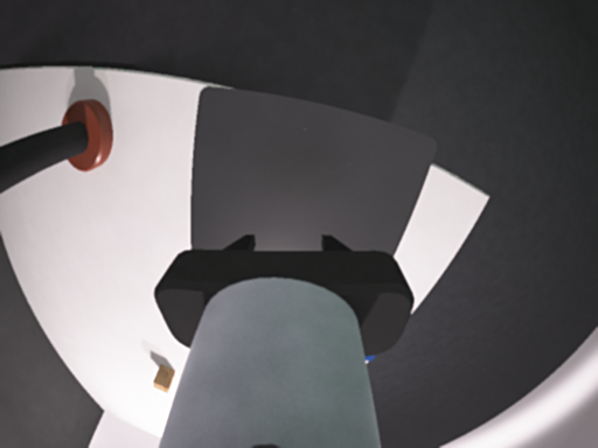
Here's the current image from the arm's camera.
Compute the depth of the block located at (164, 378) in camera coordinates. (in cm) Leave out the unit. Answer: 42.2
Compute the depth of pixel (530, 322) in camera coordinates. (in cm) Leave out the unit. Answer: 125.9
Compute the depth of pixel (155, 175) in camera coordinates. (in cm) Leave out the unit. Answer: 25.0
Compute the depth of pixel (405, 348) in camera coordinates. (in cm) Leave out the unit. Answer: 131.6
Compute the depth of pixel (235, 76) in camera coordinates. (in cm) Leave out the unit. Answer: 72.1
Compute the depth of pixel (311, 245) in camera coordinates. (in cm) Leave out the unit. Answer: 28.1
